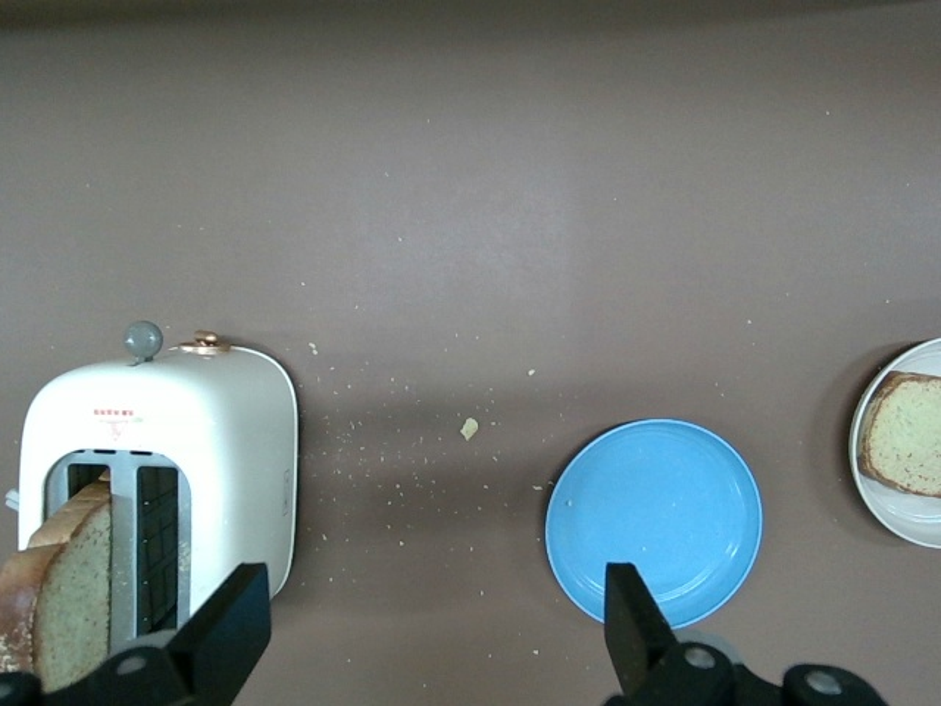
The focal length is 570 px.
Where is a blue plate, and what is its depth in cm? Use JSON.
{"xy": [657, 496], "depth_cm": 52.5}
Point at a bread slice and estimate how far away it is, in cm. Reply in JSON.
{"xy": [900, 433], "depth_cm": 51.1}
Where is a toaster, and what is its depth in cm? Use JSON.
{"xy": [187, 427], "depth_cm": 34.7}
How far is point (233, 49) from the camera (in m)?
0.479
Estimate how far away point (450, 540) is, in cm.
52.7
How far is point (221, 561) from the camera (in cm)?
35.8
